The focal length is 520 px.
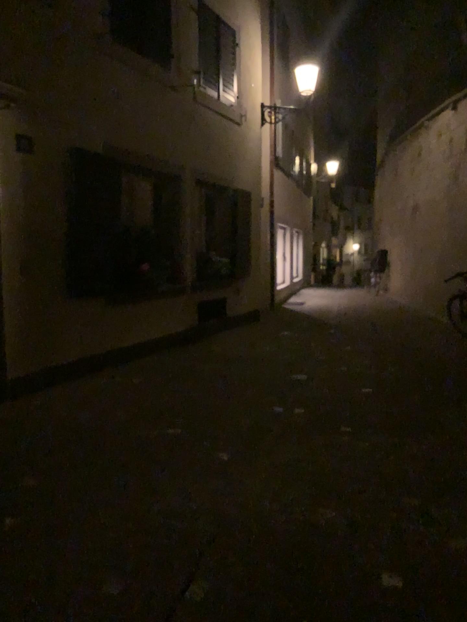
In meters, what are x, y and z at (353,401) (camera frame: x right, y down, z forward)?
(1.14, 0.92, 4.97)

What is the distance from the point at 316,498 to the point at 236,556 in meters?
0.73

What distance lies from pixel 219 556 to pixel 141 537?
1.42 ft

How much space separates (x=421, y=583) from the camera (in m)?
2.31

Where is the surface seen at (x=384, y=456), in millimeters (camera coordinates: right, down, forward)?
(1062, 1069, 3666)

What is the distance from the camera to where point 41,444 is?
12.3ft

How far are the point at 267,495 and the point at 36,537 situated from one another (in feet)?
4.30

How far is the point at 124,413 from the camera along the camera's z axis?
14.6 feet

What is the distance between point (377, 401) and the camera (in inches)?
194

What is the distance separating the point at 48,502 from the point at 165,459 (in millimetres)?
875

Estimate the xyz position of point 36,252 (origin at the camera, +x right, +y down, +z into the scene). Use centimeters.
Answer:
(-185, -49, 495)

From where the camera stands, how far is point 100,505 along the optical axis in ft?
9.82

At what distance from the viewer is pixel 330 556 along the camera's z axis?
2541mm

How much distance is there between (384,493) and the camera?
124 inches

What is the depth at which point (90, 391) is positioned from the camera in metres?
4.93

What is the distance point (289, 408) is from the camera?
484cm

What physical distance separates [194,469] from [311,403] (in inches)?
69.6
